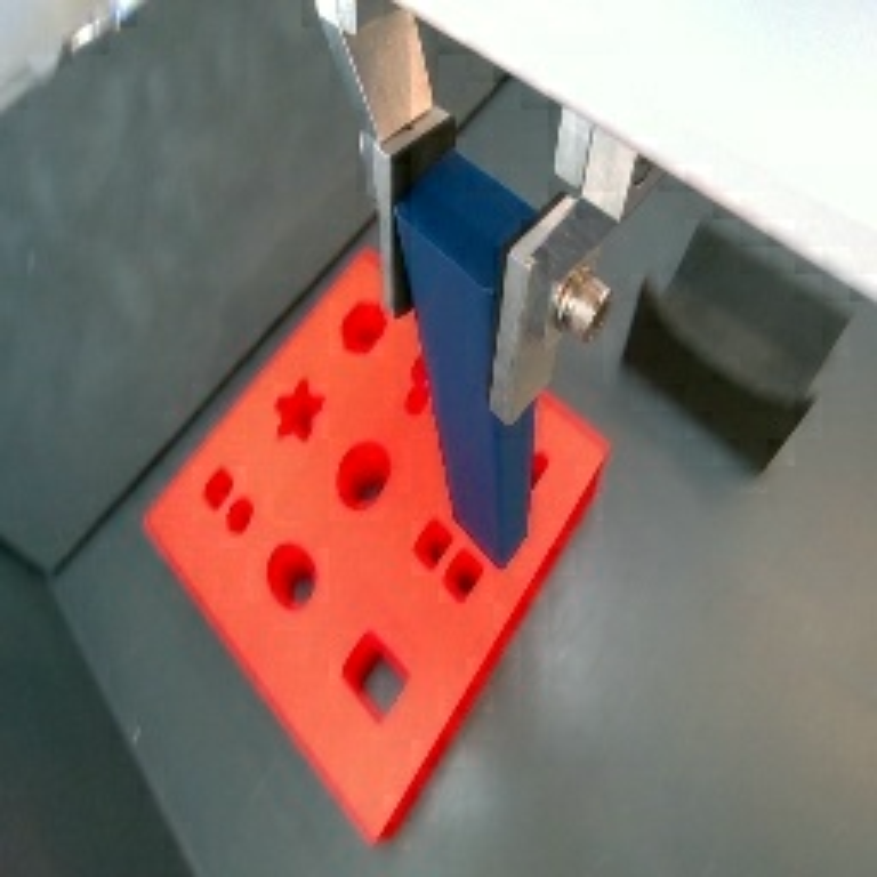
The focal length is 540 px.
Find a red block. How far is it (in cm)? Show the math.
Position in the image: (316, 532)
Endpoints: (221, 425), (499, 649)
Size in pixels = sqrt((499 - 221)^2 + (649 - 425)^2) = 357 px
Actual size: about 23.0 cm
Distance from the camera = focal length * actual size / size in pixels = 540 * 23.0 / 357 = 34.8 cm
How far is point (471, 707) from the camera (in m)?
0.35
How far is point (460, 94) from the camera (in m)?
0.54
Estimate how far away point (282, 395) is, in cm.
39.8
